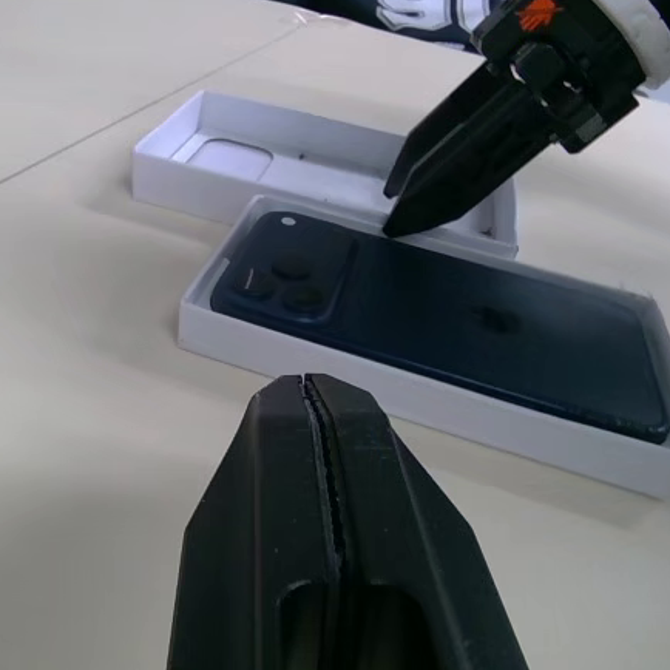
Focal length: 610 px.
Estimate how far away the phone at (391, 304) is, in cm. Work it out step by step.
Physical span ≈ 15.7 cm
Edge pixels: (232, 261), (655, 377)
Span in pixels = √((655 − 232)² + (377 − 261)²) = 439 px
Depth = focal length × physical span / span in pixels = 610 × 15.7 / 439 = 21.8 cm
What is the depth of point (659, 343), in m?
0.23
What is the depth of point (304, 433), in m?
0.07
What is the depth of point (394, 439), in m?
0.07
